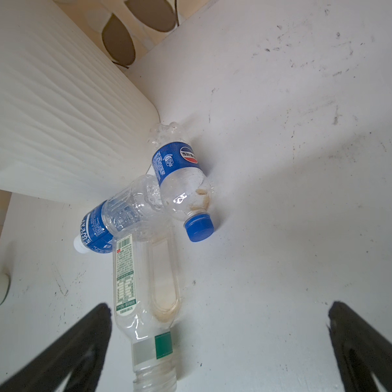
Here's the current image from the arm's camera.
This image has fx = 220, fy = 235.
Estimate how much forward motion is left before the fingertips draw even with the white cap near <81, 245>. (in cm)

19.9 cm.

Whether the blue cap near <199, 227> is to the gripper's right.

No.

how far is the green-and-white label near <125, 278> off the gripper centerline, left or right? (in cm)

10.3 cm to the left.

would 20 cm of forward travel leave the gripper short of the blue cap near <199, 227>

No.

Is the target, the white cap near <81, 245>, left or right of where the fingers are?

Left.

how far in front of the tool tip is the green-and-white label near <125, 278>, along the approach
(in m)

0.112 m.

